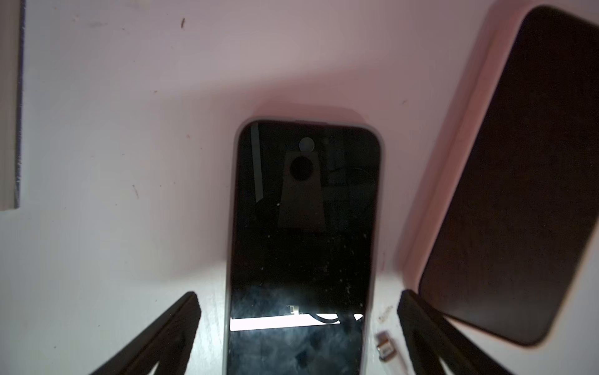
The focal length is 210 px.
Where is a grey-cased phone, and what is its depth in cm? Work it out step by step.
Location: (305, 227)
Opposite edges: (232, 245), (372, 254)
Span in the image = √((372 - 232)² + (254 - 245)²) = 140 px
True span ≈ 7.4 cm
Distance from the camera = focal length · true span / span in the image = 210 · 7.4 / 140 = 11.1 cm
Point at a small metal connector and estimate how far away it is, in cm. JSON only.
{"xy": [385, 350], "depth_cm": 12.0}
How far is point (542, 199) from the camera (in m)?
0.103
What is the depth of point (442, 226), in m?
0.106
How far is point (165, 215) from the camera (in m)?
0.117
